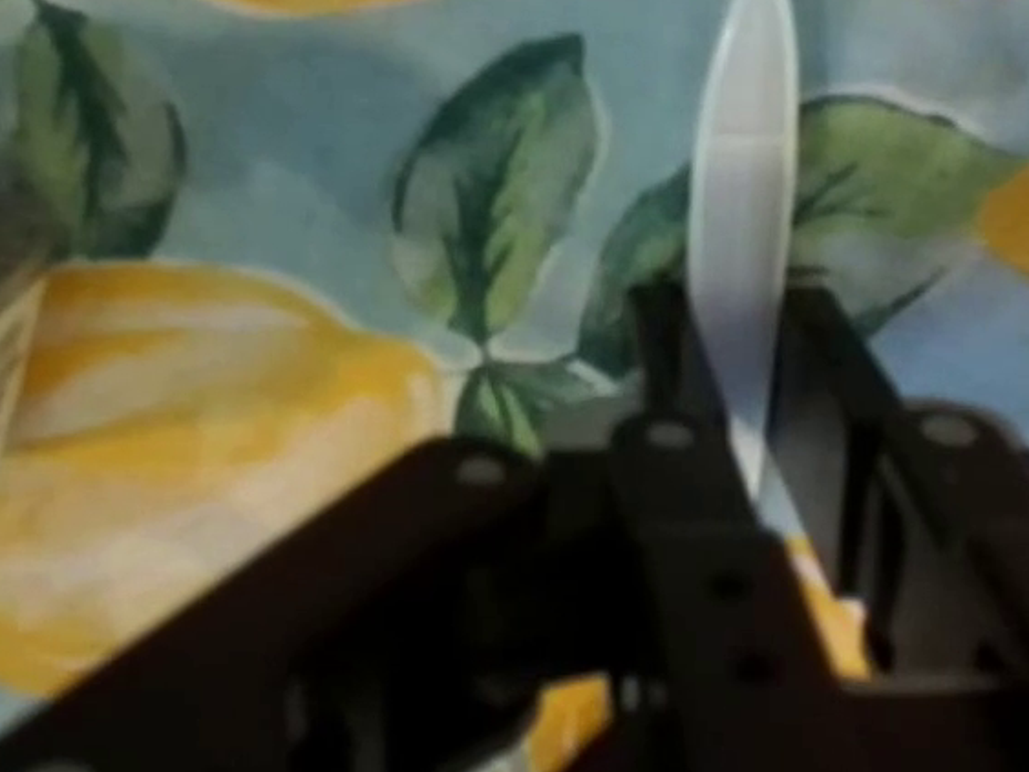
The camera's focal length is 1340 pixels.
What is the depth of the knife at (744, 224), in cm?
15.8
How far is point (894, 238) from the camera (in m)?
0.166
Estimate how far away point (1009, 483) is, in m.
0.117
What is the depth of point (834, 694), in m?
0.085
